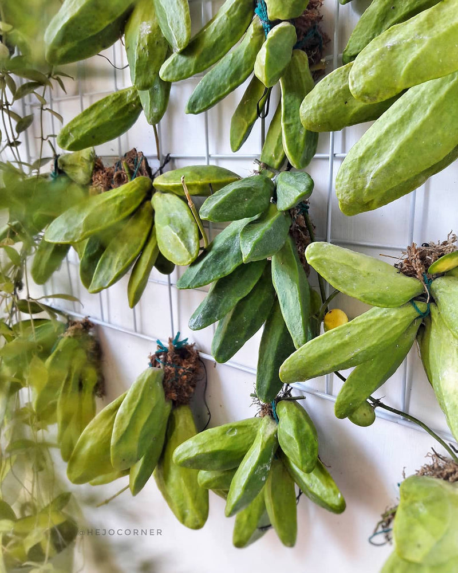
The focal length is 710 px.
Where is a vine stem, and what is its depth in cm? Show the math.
Pixel: (313, 240)
Edge pixels: (306, 212), (326, 310)
Size in the image = sqrt((326 - 306)**2 + (310 - 212)**2) = 100 px
Actual size ~ 9.2 cm
Depth = focal length * actual size / size in the image = 710 * 9.2 / 100 = 65.3 cm
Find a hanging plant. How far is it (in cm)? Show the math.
Pixel: (147, 434)
Edge pixels: (135, 494), (178, 332)
Size in the image = sqrt((178 - 135)**2 + (494 - 332)**2) = 168 px
Actual size ~ 18.0 cm
Depth = focal length * actual size / size in the image = 710 * 18.0 / 168 = 76.1 cm
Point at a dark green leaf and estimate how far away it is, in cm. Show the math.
Pixel: (62, 297)
Edge pixels: (35, 299), (79, 299)
Size in the image = 79 - 35 = 44 px
Actual size ~ 3.7 cm
Depth = focal length * actual size / size in the image = 710 * 3.7 / 44 = 59.7 cm
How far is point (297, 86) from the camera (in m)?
0.611
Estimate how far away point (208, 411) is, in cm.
84.5
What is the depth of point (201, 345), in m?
0.826
